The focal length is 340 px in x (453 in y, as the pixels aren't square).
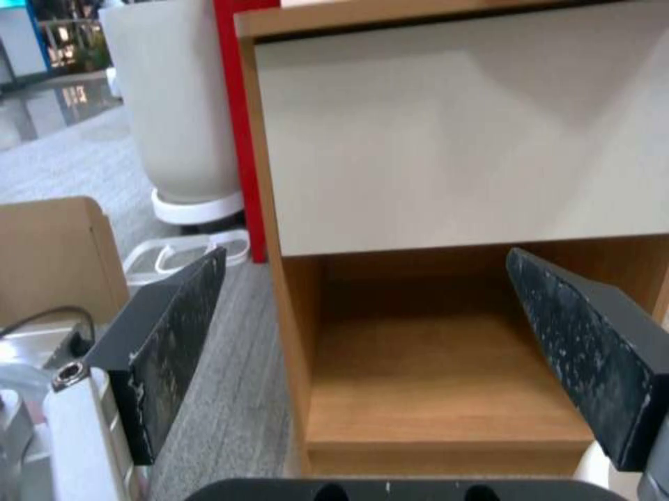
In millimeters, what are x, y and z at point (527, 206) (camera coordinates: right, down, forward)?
(172, -29, 301)

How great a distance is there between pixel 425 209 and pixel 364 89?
0.098 meters

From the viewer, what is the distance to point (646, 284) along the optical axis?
1.122 ft

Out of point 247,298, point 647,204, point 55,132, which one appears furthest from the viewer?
point 55,132

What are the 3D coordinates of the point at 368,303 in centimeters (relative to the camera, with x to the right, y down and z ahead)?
(6.2, 7.4, 62.2)

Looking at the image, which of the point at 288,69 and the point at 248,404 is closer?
the point at 288,69

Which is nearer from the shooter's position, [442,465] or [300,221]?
[300,221]

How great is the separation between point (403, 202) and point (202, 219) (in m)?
0.792

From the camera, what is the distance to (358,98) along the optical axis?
27.4 centimetres

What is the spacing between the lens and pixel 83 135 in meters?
2.272

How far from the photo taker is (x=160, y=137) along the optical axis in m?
0.878

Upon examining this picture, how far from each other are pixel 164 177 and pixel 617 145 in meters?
0.961

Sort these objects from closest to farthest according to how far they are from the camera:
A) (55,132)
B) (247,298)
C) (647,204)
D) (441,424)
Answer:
(647,204)
(441,424)
(247,298)
(55,132)

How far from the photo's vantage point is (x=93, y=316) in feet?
2.443

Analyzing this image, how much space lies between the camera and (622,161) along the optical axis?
27.8 centimetres

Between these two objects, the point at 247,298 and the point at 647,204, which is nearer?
the point at 647,204

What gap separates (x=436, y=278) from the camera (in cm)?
66.0

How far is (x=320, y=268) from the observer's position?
23.93 inches

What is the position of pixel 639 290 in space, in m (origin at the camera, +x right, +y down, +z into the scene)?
(0.319, 0.032, 0.352)

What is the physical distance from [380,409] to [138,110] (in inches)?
32.01

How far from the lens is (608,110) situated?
264mm

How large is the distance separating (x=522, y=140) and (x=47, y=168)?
7.218 feet

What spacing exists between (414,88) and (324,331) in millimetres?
376
